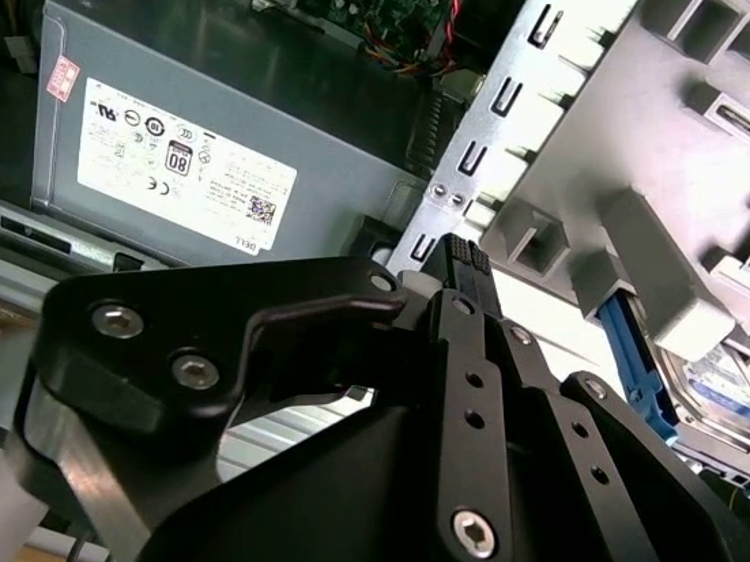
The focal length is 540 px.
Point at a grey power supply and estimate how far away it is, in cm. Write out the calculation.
Pixel: (214, 132)
Endpoints: (38, 115), (414, 140)
Apparent size = √((414 − 38)² + (140 − 115)²) = 377 px
True size ≈ 13.9 cm
Depth = focal length × true size / apparent size = 540 × 13.9 / 377 = 19.9 cm
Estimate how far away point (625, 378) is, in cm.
30.3
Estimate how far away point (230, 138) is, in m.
0.19
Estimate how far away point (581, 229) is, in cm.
37.1
